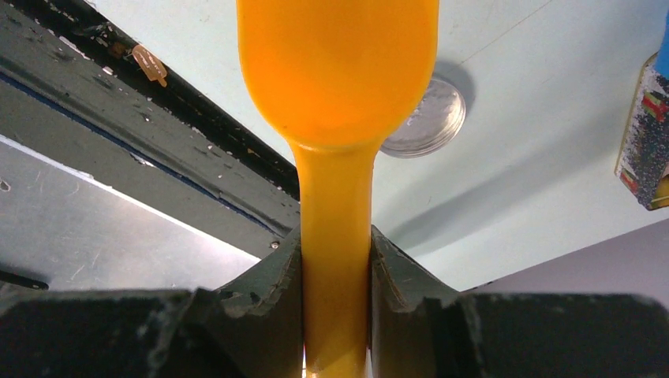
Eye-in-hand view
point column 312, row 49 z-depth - 0.094 meters
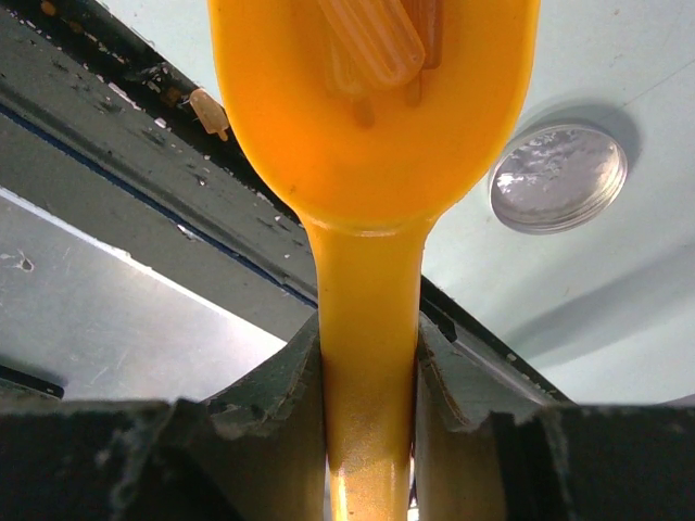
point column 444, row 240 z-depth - 0.348 meters
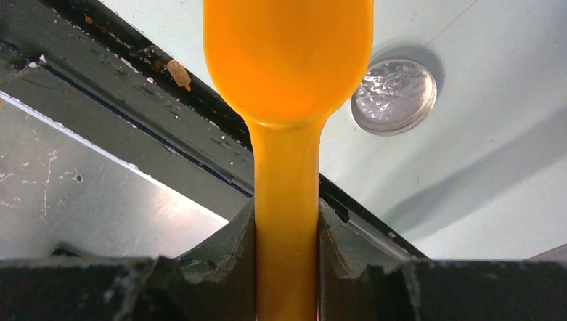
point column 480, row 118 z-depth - 0.341 meters
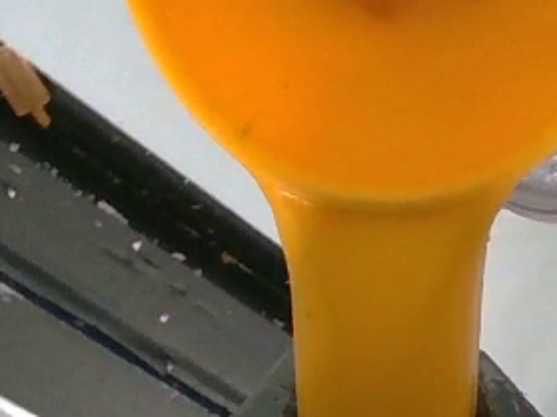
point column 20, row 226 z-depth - 0.382 meters
